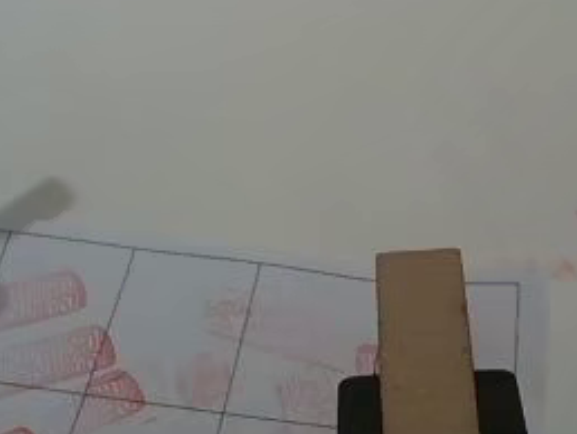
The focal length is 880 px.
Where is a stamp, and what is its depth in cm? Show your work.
Location: (428, 359)
Opposite edges: (378, 388), (476, 381)
Apparent span = √((476 − 378)² + (388 − 381)²) = 98 px
Physical span ≈ 1.8 cm
Distance from the camera = focal length × physical span ÷ apparent span = 880 × 1.8 ÷ 98 = 16.2 cm
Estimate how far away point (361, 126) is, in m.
0.247
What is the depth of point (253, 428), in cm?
20.5
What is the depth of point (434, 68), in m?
0.257
